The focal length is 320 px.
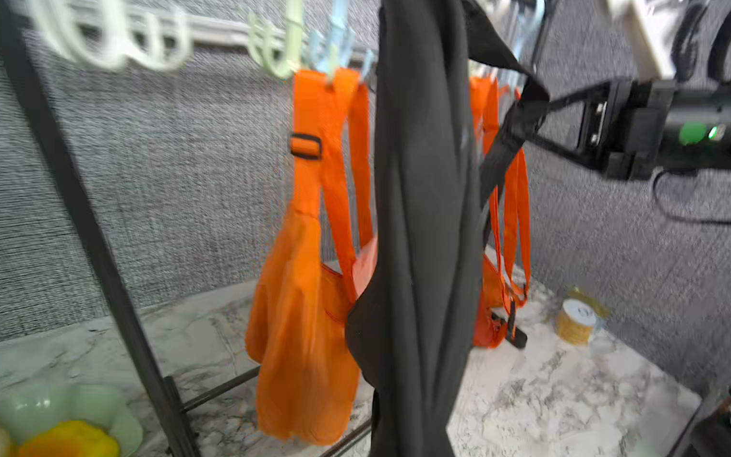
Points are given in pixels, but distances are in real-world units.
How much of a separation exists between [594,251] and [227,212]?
2.846 ft

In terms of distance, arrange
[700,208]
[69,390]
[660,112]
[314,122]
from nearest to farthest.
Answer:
[660,112] < [314,122] < [69,390] < [700,208]

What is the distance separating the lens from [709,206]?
55.0cm

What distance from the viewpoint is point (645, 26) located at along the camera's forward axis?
0.194 m

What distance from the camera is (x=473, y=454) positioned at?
0.460m

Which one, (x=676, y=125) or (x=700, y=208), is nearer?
(x=676, y=125)

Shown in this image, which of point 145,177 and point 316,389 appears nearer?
point 316,389

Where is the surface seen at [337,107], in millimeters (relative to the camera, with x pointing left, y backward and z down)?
(23, -308, -105)

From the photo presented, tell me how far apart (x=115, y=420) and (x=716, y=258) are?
1021mm

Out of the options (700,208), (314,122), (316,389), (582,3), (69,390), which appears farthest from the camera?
(582,3)

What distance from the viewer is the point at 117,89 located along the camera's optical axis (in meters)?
0.557

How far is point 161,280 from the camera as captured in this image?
0.708 m

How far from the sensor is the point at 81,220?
0.251 meters

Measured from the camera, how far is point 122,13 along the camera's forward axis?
0.704 feet

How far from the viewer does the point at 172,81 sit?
583 millimetres

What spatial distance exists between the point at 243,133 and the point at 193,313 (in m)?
0.339

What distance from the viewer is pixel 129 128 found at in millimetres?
587

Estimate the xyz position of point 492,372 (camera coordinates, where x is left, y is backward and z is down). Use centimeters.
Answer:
(-24.2, -58.1, 25.6)

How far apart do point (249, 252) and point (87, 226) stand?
520 mm

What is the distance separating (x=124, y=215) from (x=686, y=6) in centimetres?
78.8

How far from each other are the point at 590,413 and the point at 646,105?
546mm

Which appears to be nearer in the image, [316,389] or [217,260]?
[316,389]

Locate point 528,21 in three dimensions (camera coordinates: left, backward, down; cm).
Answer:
(-25.0, -46.7, -29.6)
